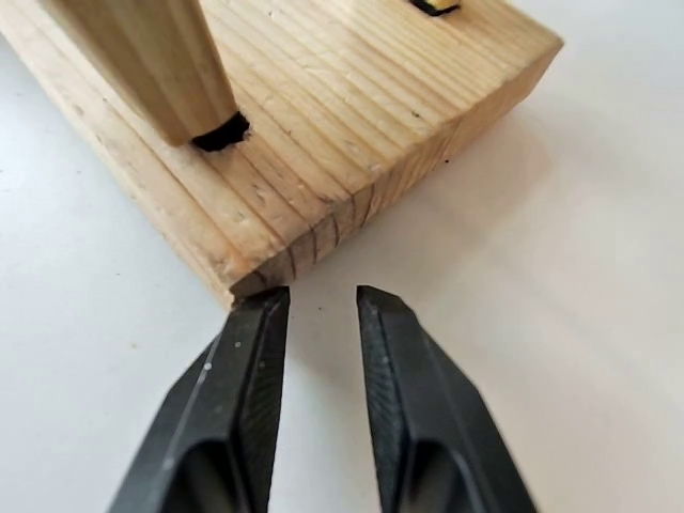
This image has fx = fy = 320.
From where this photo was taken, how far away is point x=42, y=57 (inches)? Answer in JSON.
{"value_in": 4.1}
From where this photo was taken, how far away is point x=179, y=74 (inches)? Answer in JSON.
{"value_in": 2.8}
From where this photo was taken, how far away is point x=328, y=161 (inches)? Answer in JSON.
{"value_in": 3.6}
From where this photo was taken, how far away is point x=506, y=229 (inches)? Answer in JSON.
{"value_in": 5.3}
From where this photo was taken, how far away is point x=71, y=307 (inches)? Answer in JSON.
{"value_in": 4.2}
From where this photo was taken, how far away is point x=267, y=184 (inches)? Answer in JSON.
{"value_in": 3.4}
